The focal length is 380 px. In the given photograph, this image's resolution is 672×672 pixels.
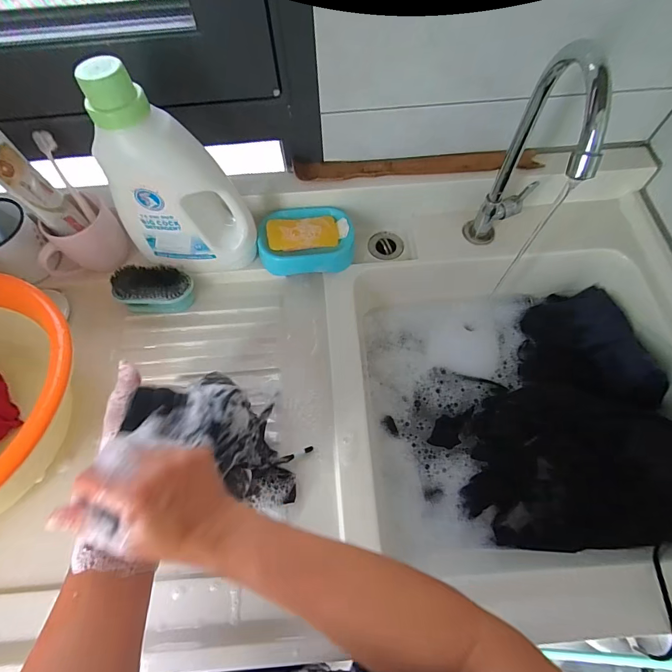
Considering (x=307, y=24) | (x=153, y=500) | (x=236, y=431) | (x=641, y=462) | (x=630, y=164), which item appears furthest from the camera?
(x=630, y=164)

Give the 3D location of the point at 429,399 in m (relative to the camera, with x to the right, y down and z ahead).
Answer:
(0.150, 0.102, 0.616)

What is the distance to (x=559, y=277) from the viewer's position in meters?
0.635

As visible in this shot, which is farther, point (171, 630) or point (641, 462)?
point (641, 462)

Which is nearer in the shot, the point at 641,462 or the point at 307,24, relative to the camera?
the point at 307,24

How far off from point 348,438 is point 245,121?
0.459 m

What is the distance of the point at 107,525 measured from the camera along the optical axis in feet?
0.908

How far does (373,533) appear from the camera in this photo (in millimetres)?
438

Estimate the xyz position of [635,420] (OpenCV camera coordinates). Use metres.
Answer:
(0.404, 0.114, 0.519)

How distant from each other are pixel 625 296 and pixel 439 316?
0.280m

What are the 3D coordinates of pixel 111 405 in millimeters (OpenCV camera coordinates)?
(-207, 64, 354)

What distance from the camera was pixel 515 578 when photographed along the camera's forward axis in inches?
19.39

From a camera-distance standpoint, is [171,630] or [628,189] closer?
[171,630]

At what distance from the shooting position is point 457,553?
52.1 centimetres

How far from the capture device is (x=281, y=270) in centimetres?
58.2

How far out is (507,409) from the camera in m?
0.603

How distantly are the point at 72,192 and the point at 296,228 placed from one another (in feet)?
1.027

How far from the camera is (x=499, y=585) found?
0.496 meters

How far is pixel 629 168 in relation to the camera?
0.600 meters

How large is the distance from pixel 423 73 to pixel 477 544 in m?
0.634

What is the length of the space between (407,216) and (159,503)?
1.755 feet

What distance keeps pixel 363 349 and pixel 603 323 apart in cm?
36.7

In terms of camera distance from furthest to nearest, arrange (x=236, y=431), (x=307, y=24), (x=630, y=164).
1. (x=630, y=164)
2. (x=307, y=24)
3. (x=236, y=431)
